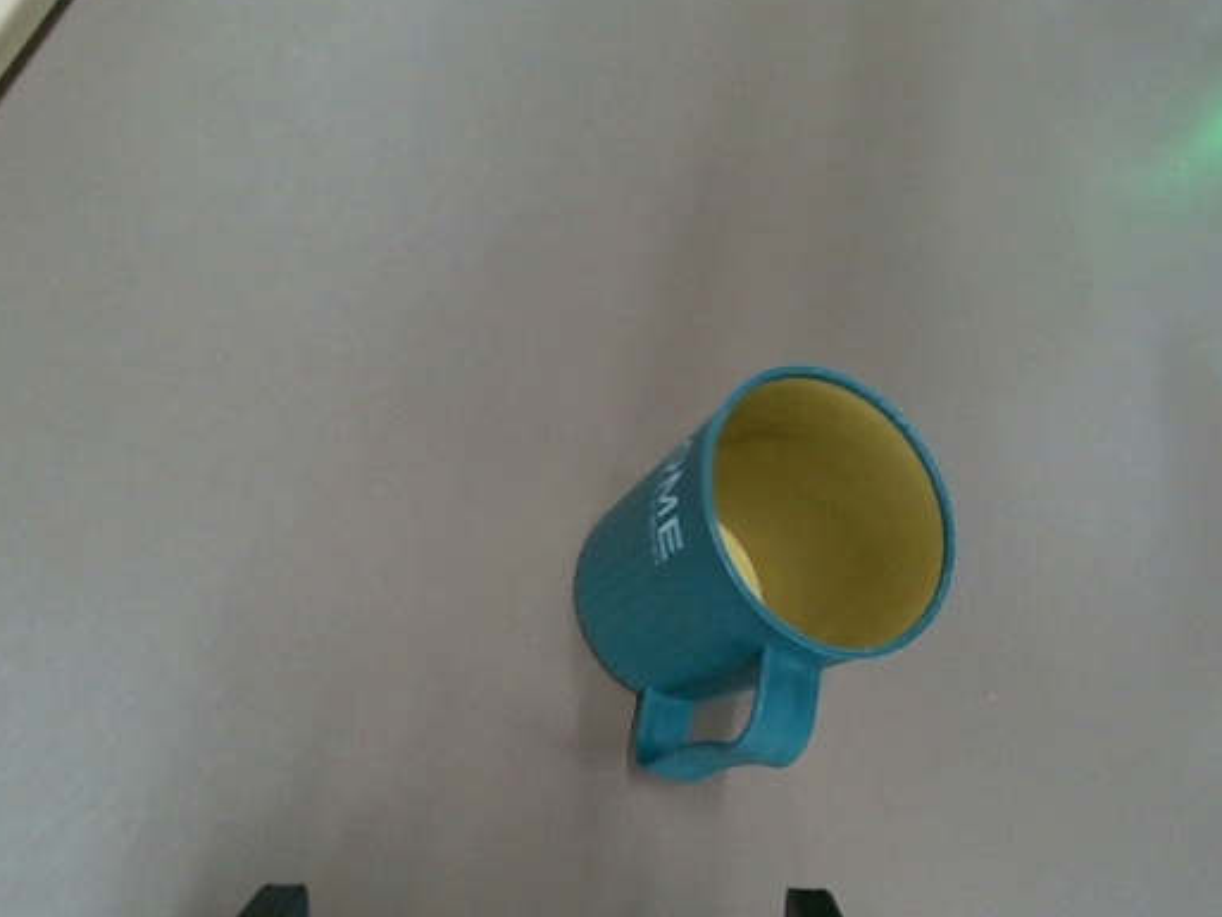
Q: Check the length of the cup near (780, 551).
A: 11.6 cm
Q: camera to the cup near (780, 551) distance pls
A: 30.5 cm
